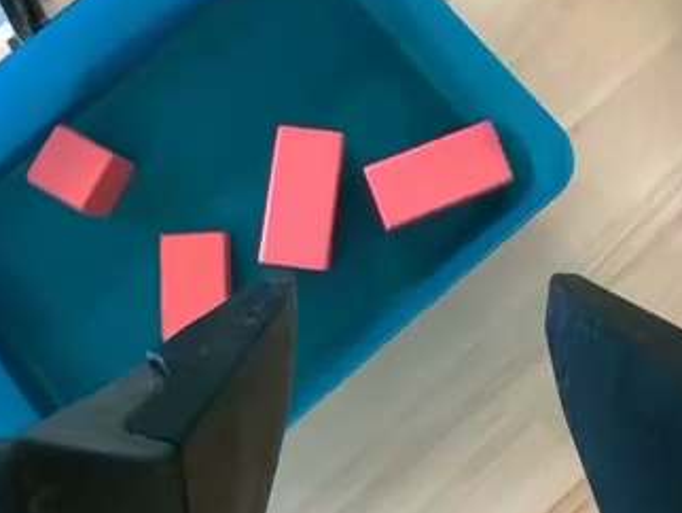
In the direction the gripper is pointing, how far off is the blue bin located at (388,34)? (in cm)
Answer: 25.0cm
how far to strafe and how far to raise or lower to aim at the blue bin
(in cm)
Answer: left 0.2cm, up 1.1cm
